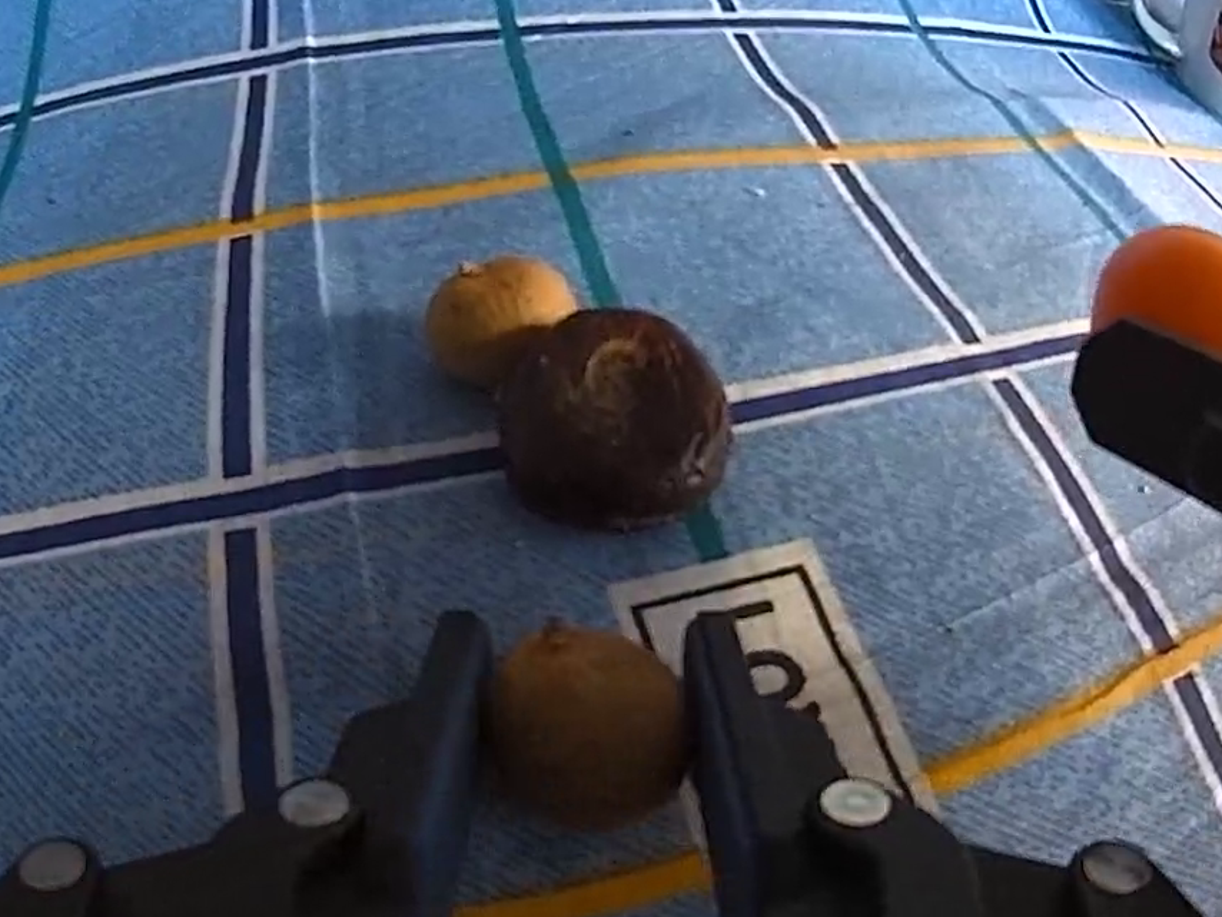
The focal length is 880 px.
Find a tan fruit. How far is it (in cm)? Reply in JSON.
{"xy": [497, 316], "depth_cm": 15.1}
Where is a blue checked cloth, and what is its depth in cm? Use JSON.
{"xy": [354, 128], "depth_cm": 22.3}
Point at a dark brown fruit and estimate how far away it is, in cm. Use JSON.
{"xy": [614, 421], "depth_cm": 13.7}
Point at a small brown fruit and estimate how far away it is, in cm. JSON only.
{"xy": [590, 743], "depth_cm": 10.0}
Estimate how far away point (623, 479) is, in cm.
13.5
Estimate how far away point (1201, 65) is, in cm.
30.5
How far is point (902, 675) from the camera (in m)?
0.131
